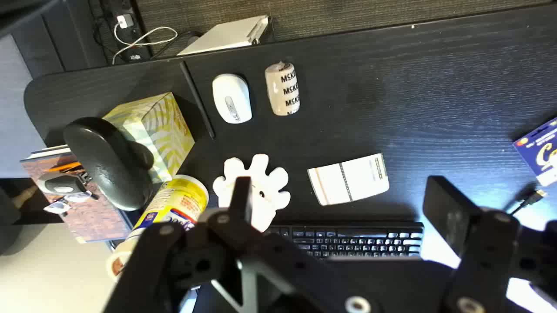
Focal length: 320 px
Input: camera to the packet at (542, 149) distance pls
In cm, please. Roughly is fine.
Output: I'd estimate 59 cm.
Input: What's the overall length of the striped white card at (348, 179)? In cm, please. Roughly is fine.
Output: Somewhere around 15 cm.
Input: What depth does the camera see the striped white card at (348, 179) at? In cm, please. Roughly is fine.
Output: 65 cm.
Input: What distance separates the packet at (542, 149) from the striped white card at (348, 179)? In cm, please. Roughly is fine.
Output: ~36 cm
